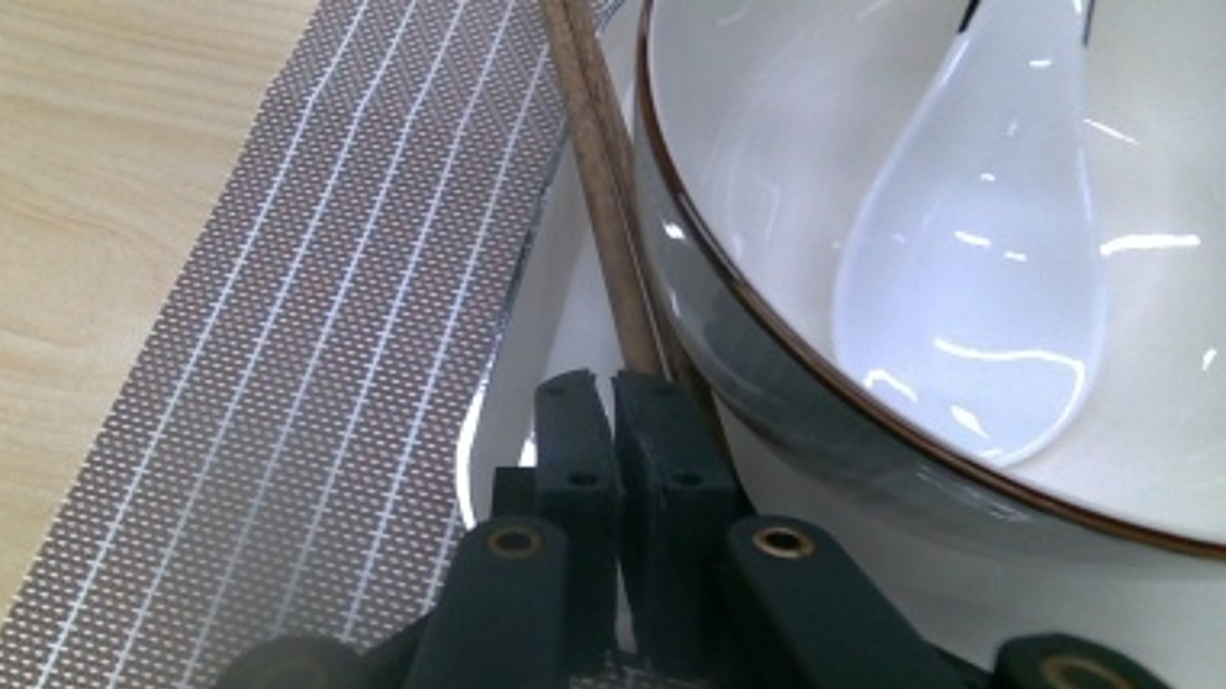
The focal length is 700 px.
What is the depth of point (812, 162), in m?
0.130
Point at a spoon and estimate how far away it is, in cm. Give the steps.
Position in the image: (992, 226)
Edges: (851, 233), (1095, 233)
Apparent size = 1095 - 851 = 244 px
Physical size ≈ 3.7 cm
Distance = focal length * physical size / apparent size = 700 * 3.7 / 244 = 10.6 cm
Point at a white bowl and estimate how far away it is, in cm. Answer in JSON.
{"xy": [764, 178], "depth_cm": 13.0}
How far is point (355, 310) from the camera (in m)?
0.152
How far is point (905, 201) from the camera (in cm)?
11.5
